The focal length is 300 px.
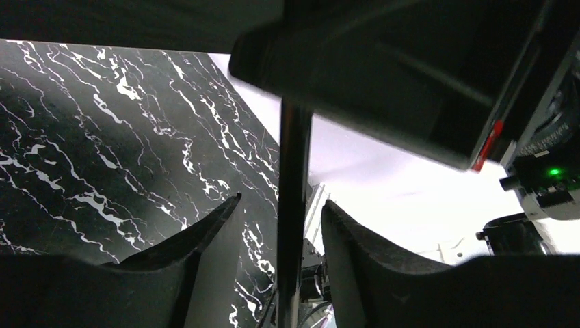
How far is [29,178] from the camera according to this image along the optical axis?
0.326 metres

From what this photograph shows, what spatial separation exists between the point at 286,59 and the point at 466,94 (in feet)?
0.211

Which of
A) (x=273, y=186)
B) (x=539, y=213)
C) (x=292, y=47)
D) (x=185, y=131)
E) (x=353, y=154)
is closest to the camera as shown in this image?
(x=292, y=47)

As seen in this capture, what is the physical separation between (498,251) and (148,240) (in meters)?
0.476

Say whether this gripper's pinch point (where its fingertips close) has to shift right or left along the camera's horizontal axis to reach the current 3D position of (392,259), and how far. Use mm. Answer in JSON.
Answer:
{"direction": "right", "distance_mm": 29}

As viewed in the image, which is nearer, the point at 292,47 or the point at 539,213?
the point at 292,47

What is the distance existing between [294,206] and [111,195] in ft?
1.217

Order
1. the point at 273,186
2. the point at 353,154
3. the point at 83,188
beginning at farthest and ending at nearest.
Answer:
the point at 353,154
the point at 273,186
the point at 83,188

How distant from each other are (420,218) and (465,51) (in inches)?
29.74

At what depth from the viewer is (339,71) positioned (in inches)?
2.93

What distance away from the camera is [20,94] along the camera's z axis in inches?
13.77

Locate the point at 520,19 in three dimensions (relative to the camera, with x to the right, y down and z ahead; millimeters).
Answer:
(75, -47, 93)

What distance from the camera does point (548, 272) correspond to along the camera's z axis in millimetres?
32

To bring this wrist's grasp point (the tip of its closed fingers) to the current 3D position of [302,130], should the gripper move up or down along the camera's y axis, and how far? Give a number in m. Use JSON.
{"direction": "up", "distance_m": 0.028}

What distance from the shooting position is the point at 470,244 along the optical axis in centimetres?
66.2

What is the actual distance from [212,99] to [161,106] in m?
0.126

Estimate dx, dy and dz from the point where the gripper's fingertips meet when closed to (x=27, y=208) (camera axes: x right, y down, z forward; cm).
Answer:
(-27.5, 2.8, 16.6)

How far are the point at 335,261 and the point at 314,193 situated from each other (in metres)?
0.660

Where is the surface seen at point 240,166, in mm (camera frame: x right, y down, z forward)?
(-88, -1, 590)

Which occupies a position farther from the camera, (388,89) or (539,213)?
(539,213)

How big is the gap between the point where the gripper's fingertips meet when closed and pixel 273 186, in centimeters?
49.7

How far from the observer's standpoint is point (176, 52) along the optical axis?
57.4 cm

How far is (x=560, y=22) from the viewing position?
0.100 metres

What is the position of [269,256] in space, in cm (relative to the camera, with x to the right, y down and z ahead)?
(-2.9, 17.0, 55.9)

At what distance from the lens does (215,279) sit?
3.70 inches

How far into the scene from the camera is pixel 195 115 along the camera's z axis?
1.804 feet

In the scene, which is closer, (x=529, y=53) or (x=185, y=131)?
(x=529, y=53)
